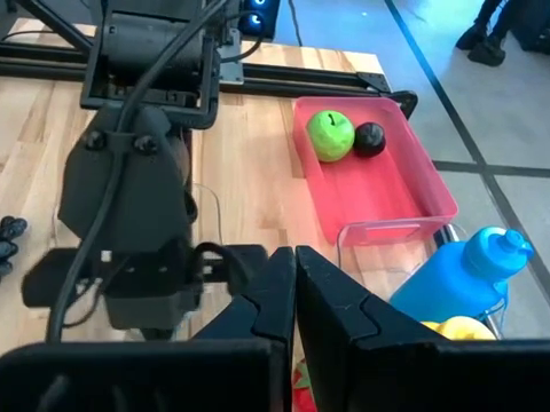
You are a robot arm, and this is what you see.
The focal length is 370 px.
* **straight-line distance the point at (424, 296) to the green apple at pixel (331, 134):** 0.3 m
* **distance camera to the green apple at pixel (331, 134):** 0.6 m
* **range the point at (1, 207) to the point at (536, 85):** 3.3 m
